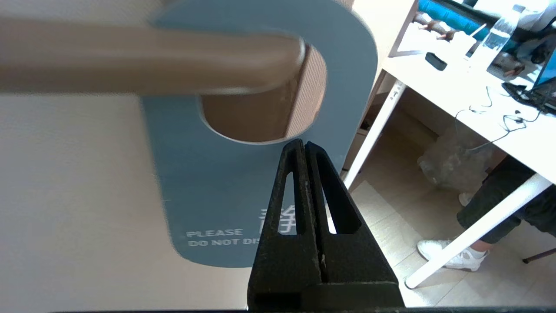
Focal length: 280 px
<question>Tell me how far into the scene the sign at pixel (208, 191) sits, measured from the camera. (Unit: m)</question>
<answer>0.155</answer>
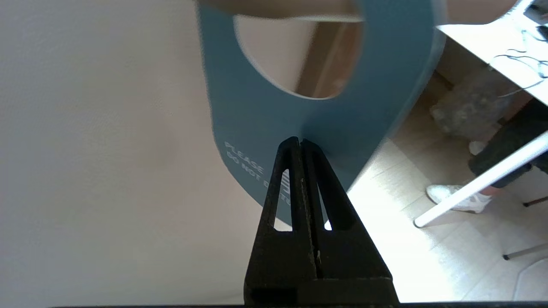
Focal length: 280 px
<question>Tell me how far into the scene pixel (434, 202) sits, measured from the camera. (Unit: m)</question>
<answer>1.377</answer>
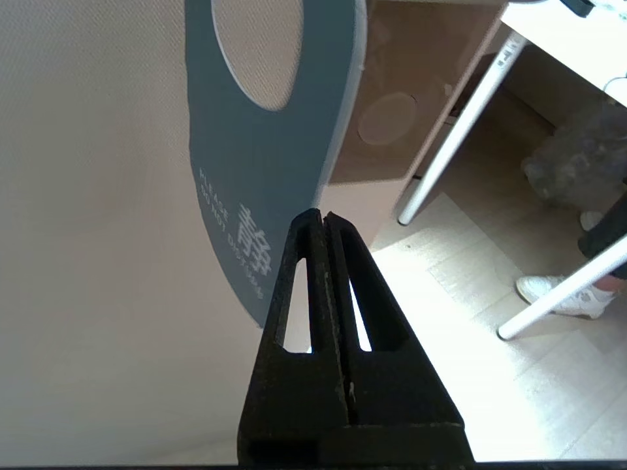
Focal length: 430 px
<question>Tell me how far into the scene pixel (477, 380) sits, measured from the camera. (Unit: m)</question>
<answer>1.230</answer>
